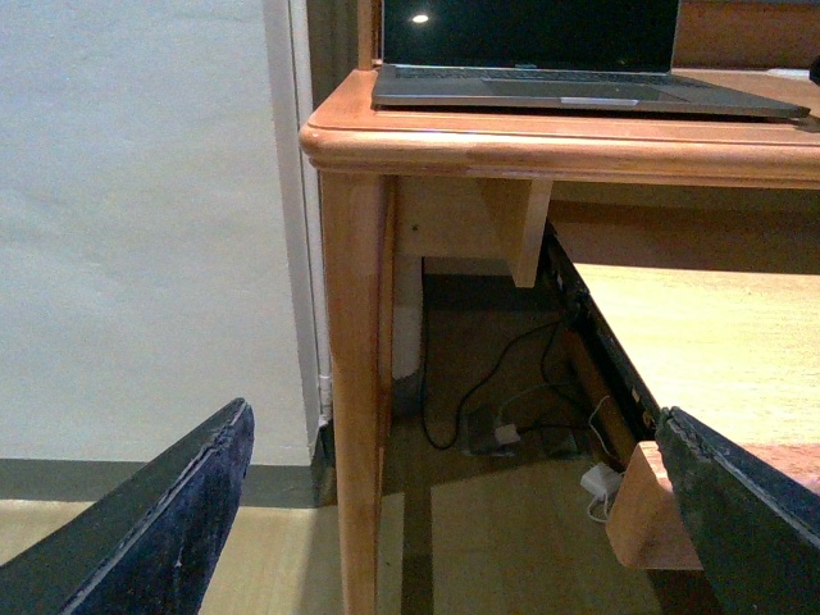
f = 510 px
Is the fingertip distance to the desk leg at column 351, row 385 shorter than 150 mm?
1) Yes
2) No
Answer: 2
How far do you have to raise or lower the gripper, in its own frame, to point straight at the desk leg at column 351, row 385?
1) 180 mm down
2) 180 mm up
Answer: 1
